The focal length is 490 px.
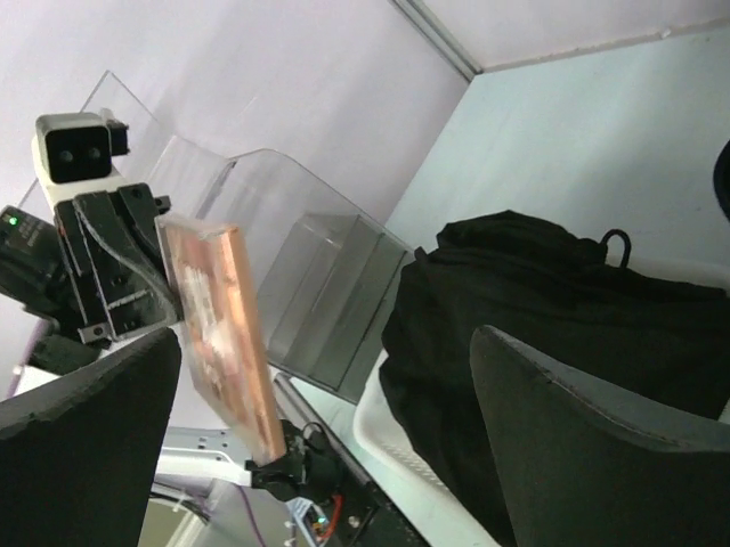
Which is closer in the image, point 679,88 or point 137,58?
point 679,88

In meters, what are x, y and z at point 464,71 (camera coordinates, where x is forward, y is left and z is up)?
(1.013, -0.200, 0.411)

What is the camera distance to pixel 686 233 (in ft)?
1.73

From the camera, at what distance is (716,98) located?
58.1 centimetres

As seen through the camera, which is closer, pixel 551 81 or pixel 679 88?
pixel 679 88

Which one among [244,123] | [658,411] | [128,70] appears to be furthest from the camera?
[244,123]

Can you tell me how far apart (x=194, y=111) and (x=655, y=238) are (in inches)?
26.89

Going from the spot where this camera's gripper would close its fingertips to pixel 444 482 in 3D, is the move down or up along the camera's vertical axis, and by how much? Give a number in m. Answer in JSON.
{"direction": "down", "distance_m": 0.167}

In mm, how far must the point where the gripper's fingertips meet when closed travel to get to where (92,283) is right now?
234

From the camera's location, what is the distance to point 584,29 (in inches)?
30.33

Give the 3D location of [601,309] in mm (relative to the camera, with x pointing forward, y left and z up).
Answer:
(352, -163, -25)

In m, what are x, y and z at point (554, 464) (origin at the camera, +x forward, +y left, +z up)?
(0.096, -0.036, -0.036)

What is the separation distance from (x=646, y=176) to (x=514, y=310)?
32.1cm

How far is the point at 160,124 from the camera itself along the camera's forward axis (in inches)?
30.39

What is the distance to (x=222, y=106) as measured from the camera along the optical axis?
0.81 meters

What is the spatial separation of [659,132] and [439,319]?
1.159 feet

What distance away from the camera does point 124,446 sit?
104 millimetres

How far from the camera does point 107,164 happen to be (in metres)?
0.33

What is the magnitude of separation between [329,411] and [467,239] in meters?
0.42

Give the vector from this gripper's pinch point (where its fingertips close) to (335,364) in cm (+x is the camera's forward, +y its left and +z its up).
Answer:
(56.9, 3.1, -11.4)

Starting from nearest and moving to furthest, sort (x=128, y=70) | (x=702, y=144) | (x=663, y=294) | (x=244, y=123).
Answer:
(x=663, y=294) < (x=702, y=144) < (x=128, y=70) < (x=244, y=123)

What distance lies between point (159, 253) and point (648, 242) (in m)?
0.50

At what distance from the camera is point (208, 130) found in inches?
31.91

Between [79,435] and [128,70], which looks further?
[128,70]

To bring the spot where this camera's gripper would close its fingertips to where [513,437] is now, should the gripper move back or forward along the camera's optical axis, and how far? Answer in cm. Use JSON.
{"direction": "back", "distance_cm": 3.2}

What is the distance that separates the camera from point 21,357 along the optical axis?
2.447 feet

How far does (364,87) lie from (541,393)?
35.98 inches
